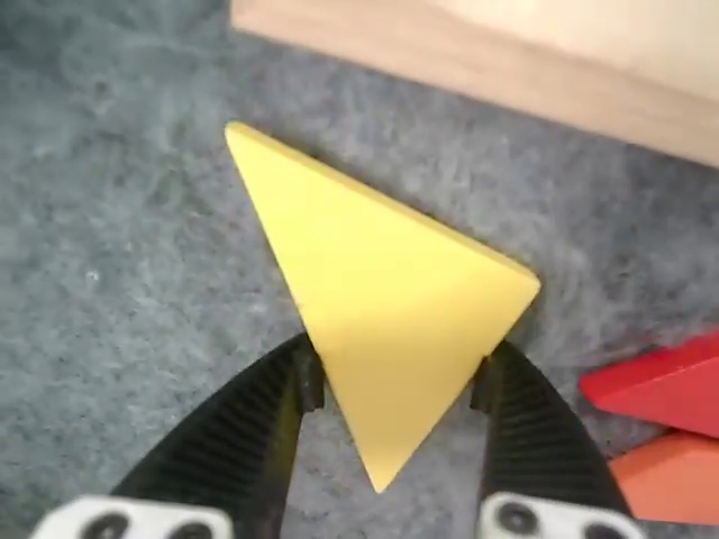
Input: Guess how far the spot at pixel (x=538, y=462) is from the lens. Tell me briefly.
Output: 8.6 cm, roughly.
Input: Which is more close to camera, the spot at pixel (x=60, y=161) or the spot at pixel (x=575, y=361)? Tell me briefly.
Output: The spot at pixel (x=60, y=161), I think.
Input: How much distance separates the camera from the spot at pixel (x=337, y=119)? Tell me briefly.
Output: 10.3 cm, roughly.
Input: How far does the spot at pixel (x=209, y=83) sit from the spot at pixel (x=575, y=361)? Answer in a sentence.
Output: My estimate is 10.5 cm.
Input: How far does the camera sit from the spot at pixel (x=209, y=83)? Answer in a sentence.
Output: The depth is 10.0 cm.
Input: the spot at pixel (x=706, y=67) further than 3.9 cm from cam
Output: Yep.
